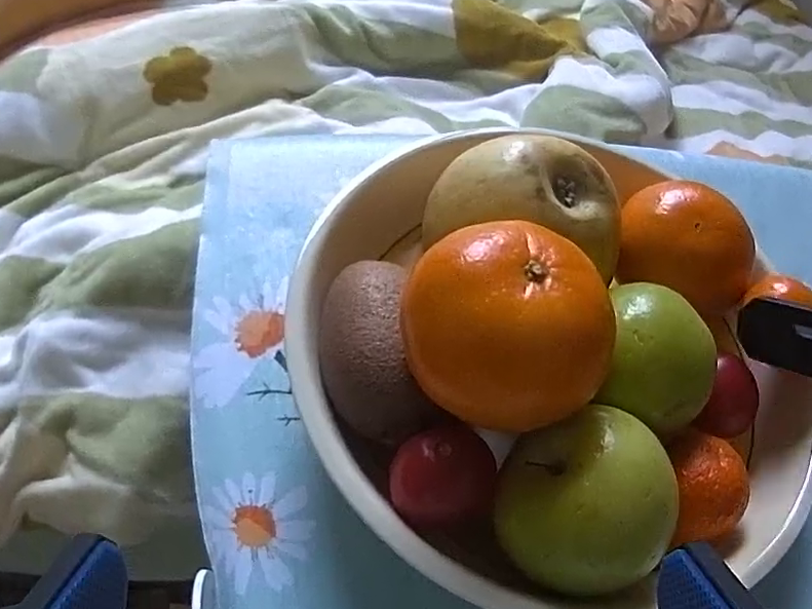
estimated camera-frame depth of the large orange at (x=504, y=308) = 14.5 centimetres
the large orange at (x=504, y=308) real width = 5.3 centimetres
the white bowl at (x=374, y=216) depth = 23.0 centimetres
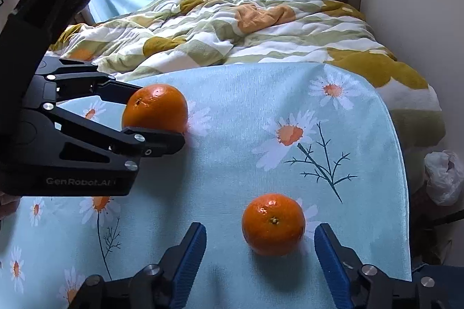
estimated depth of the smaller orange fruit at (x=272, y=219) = 11.0 centimetres
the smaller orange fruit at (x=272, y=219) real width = 3.6 centimetres
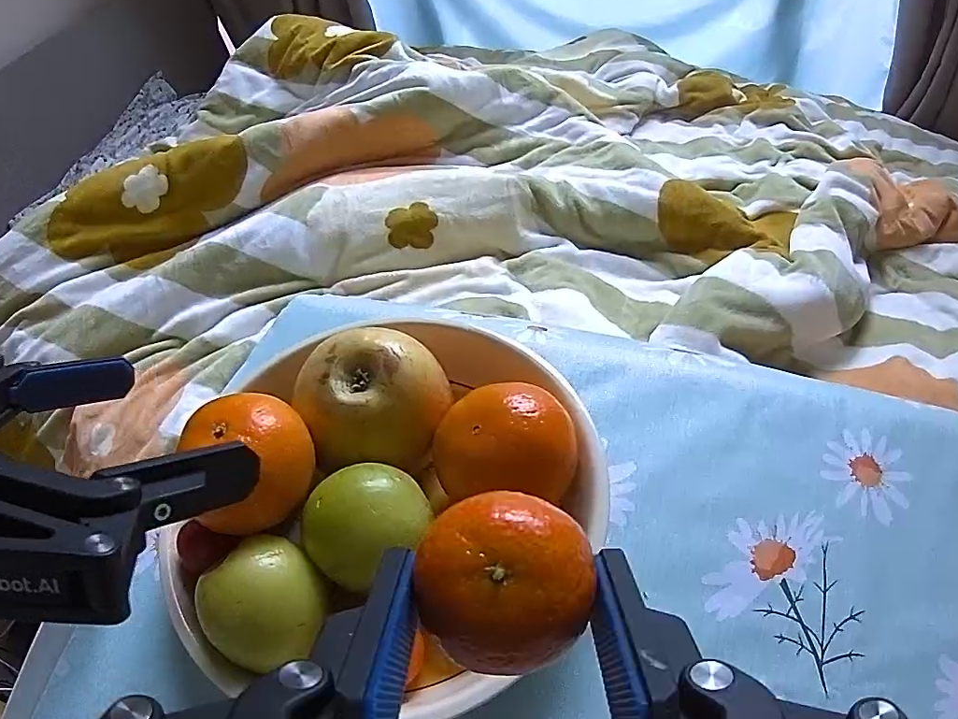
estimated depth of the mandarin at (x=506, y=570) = 10.7 centimetres
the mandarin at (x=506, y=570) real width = 3.7 centimetres
